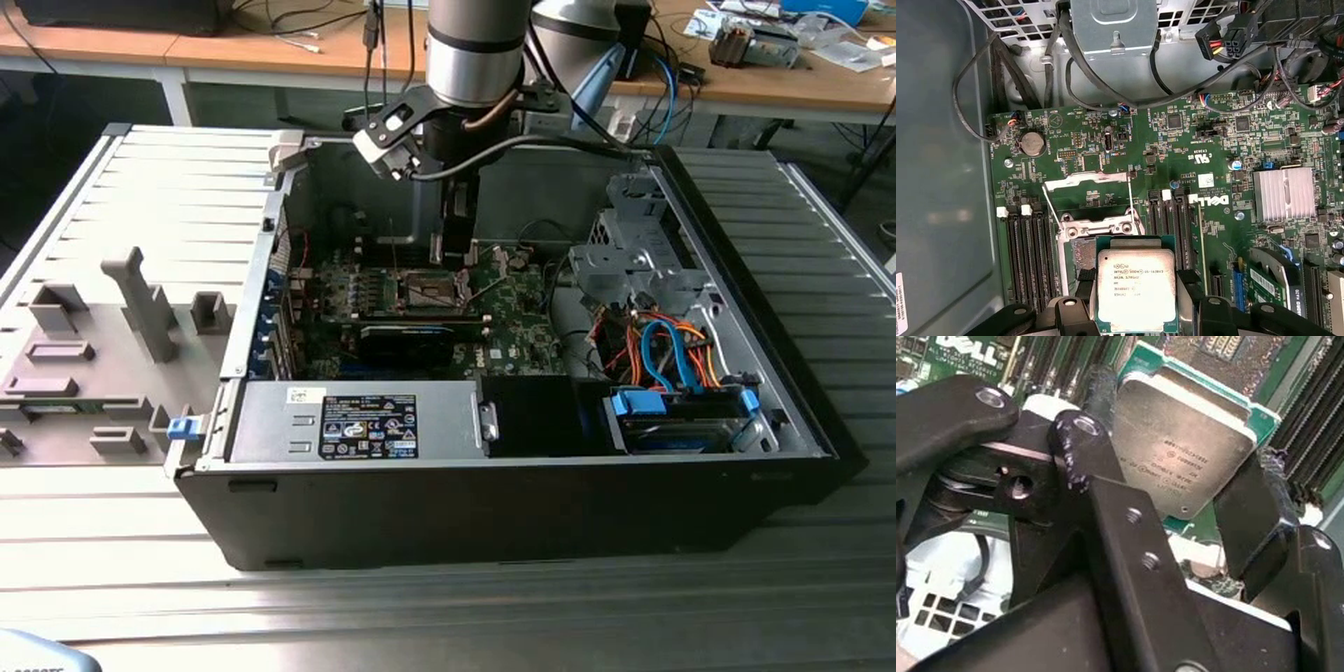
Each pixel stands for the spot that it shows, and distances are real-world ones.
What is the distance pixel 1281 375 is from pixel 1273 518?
120 millimetres

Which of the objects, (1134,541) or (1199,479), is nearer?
(1134,541)

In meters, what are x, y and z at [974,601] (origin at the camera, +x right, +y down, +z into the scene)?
(-0.084, 0.056, 0.312)

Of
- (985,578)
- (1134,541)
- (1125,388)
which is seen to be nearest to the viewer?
(1134,541)

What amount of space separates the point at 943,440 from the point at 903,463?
0.034 feet

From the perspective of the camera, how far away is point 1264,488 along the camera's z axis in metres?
0.137

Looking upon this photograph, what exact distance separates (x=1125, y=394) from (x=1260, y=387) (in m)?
0.109

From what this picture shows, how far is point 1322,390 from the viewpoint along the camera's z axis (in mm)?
230

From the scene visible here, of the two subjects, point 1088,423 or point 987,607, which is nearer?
point 1088,423

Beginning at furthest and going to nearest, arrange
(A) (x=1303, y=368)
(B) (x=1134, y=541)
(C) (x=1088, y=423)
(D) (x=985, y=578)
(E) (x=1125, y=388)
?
(D) (x=985, y=578)
(A) (x=1303, y=368)
(E) (x=1125, y=388)
(C) (x=1088, y=423)
(B) (x=1134, y=541)

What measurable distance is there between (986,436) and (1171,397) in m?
0.058

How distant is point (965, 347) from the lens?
22.3 cm

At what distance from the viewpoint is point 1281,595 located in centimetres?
10.8

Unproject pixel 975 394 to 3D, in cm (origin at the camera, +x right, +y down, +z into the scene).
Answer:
(-2.8, -2.2, 10.3)

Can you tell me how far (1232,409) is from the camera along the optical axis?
14.3 centimetres

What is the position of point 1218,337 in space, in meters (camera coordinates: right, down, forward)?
(0.042, -0.070, 0.216)

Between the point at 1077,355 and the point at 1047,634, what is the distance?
6.75 inches

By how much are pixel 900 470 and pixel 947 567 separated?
0.245 meters

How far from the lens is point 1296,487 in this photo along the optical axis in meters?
0.253

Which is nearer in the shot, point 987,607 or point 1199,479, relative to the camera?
point 1199,479

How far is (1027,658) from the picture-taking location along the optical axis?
0.065m

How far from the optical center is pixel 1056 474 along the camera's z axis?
106mm

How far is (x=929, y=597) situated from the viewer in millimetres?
311
